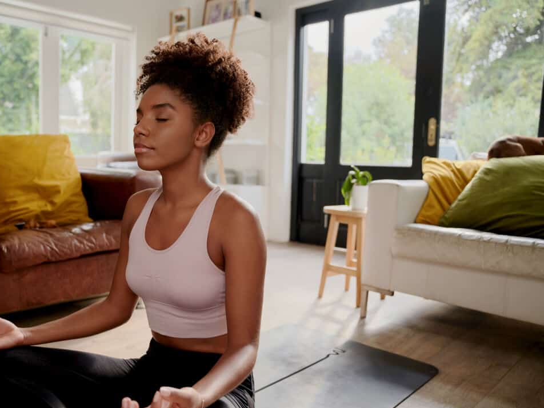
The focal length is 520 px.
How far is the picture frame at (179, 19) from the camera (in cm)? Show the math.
Edges: (179, 8), (179, 32)
Real span ≈ 24.9 cm
Span in pixels = 32 - 8 = 24 px
Depth = focal length * real span / span in pixels = 520 * 24.9 / 24 = 539.5 cm
